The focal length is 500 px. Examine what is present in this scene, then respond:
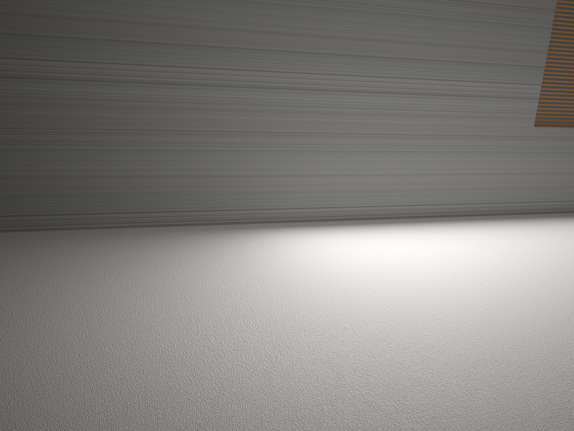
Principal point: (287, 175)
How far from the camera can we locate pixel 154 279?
2.36 m

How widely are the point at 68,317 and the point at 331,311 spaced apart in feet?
3.57

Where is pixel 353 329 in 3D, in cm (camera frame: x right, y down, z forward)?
(27, 63, 204)

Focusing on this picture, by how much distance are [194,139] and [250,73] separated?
1.69ft

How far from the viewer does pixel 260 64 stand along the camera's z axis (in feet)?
9.65

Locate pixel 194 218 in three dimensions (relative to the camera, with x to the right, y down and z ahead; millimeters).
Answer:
(-572, 265, 3075)

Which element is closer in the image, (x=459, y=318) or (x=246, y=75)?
(x=459, y=318)

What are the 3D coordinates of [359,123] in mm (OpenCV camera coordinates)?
(465, -336, 3201)

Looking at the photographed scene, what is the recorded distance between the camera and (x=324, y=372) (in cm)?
175

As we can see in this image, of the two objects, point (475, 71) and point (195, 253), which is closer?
point (195, 253)

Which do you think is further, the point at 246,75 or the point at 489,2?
the point at 489,2

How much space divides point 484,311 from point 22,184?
8.19 ft

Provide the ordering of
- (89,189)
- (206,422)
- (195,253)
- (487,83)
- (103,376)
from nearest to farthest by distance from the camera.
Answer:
(206,422)
(103,376)
(195,253)
(89,189)
(487,83)

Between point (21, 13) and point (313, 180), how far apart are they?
6.20 feet

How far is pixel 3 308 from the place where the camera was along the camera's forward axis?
2.03 m

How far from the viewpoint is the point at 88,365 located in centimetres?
171

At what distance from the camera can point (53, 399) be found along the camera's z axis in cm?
154

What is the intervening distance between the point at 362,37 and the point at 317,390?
2139 mm

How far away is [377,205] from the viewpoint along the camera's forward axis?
11.1 ft

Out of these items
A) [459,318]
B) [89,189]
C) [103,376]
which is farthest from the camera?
[89,189]

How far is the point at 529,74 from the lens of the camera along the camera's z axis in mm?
3443

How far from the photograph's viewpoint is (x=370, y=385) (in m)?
1.70

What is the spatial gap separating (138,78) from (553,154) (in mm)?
2973
